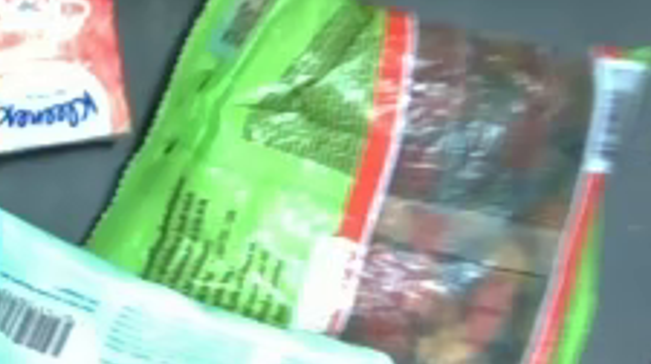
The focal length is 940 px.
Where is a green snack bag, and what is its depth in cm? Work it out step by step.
Pixel: (371, 169)
Edge pixels: (166, 90), (594, 250)
Apparent size = √((594 − 166)² + (250 − 90)²) = 457 px
True size ≈ 15.3 cm
Distance = focal length × true size ÷ apparent size = 940 × 15.3 ÷ 457 = 31.5 cm
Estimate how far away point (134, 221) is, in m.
0.292
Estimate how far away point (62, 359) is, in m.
0.255
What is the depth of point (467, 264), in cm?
29.8
